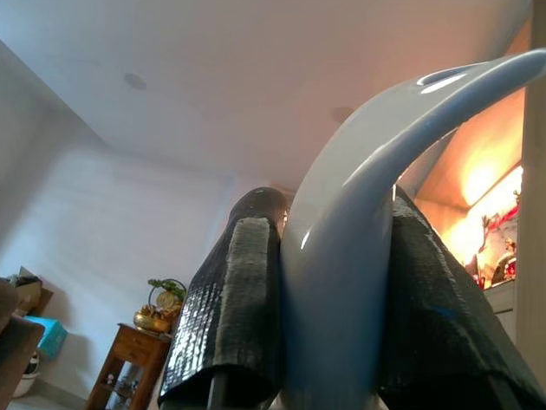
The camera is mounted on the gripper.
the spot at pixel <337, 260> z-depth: 0.059 m.
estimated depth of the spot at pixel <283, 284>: 0.065 m.
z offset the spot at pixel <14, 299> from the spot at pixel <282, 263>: 0.791 m.
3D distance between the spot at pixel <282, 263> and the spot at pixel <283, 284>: 0.004 m.
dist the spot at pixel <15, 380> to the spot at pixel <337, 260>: 1.107 m.
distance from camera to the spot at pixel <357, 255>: 0.058 m.
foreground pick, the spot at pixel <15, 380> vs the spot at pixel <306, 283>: The spot at pixel <306, 283>.
